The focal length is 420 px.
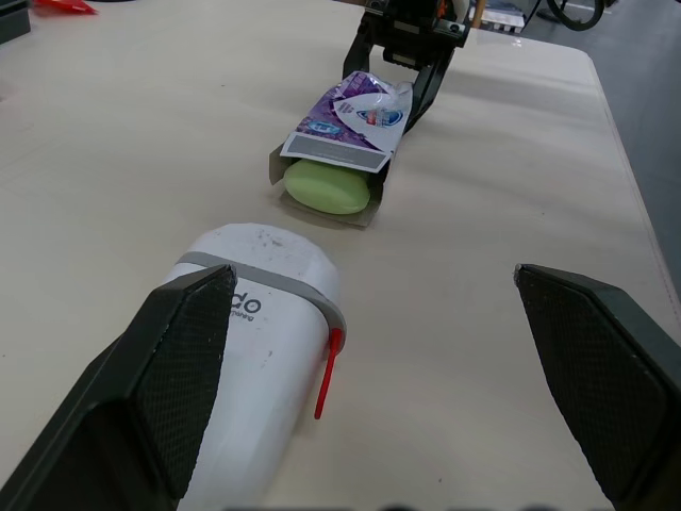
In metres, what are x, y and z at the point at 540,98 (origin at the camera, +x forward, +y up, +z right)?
(0.425, 0.159, 0.200)

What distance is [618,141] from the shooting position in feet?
1.230

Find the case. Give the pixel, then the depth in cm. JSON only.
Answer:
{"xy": [250, 341], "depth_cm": 13.4}

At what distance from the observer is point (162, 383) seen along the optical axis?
6.3 centimetres

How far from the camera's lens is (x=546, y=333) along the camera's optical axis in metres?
0.090

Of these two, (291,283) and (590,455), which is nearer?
(590,455)

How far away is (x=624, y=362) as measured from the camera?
0.214ft

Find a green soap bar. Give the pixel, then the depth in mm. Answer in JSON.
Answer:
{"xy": [328, 190], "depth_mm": 245}

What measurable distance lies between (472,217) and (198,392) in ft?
0.724

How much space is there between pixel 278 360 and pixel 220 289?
0.046 meters

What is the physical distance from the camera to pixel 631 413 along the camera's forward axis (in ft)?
0.210

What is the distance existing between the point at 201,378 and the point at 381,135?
212 mm

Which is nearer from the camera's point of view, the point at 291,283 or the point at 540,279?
the point at 540,279

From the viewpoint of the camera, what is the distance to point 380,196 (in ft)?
0.845

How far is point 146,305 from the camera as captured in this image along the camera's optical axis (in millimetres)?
73

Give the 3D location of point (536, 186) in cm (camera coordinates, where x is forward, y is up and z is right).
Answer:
(29.9, 4.9, 13.8)

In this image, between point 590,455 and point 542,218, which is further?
point 542,218

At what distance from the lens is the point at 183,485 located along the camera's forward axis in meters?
0.071

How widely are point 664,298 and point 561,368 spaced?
0.663 ft
